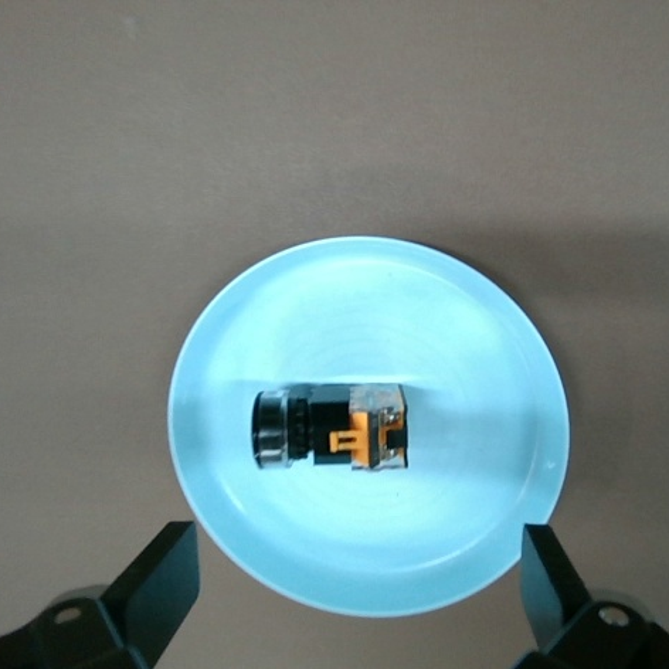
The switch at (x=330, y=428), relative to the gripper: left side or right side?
Left.
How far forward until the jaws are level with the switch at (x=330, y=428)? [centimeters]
7.1 centimeters.
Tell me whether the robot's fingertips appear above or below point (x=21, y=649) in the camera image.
Above.
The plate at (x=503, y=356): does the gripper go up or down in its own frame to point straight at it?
Up.
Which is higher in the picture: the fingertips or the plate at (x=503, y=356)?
The plate at (x=503, y=356).
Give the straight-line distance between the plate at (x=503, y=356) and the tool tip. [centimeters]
11.9 centimeters.
